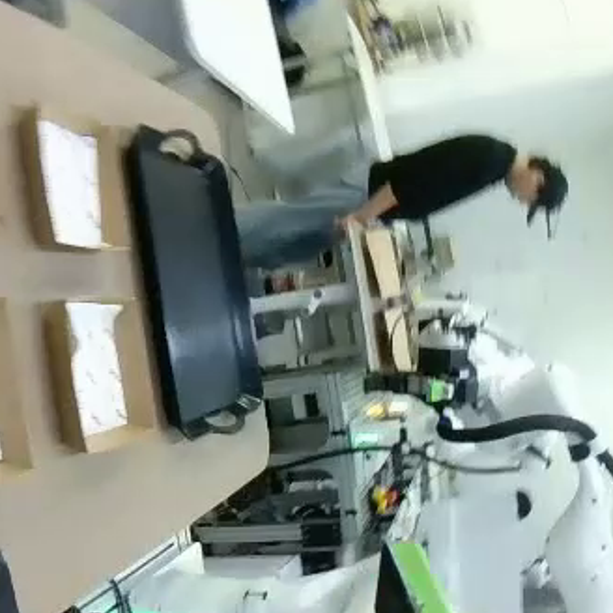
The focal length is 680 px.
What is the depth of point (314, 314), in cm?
271.1
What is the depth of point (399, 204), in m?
2.297
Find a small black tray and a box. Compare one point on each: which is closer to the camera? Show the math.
Small black tray: at (202, 329), depth ~ 91.4 cm
Box: at (73, 193), depth ~ 67.7 cm
Comparison: 67.7 < 91.4
Closer to the camera: box
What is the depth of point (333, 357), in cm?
264.5
